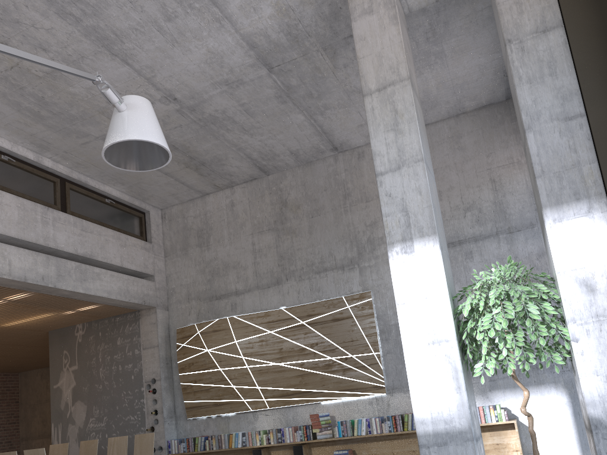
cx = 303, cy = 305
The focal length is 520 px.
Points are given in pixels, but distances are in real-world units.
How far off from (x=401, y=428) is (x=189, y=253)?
4.69m

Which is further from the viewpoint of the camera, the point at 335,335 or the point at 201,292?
the point at 201,292

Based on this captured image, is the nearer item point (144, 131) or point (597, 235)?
point (144, 131)

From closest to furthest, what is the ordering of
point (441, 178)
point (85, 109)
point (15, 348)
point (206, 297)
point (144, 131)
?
point (144, 131) < point (85, 109) < point (441, 178) < point (206, 297) < point (15, 348)

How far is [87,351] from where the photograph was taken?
30.7 feet

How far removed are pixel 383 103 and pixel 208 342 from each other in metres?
5.12

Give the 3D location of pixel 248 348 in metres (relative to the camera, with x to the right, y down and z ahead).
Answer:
(-0.87, 0.67, 8.15)

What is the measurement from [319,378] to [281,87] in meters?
4.05

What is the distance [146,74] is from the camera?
5.83 metres

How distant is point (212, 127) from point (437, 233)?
4.23 meters

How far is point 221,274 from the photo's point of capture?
28.9 feet

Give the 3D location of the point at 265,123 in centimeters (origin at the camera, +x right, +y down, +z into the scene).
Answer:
(-52, -250, 711)

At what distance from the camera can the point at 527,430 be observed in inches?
261

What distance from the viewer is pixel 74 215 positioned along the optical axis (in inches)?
302

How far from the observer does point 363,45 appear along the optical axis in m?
4.46

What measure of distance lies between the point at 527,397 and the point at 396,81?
272 cm

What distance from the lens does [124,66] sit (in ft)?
18.6

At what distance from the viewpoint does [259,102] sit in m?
6.62

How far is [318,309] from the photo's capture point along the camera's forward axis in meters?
7.98

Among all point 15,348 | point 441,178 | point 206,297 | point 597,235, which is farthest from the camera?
point 15,348

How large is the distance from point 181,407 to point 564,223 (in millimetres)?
6843

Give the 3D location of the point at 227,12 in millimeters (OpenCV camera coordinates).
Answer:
(-744, -2869, 5077)

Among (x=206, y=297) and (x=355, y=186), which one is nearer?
(x=355, y=186)
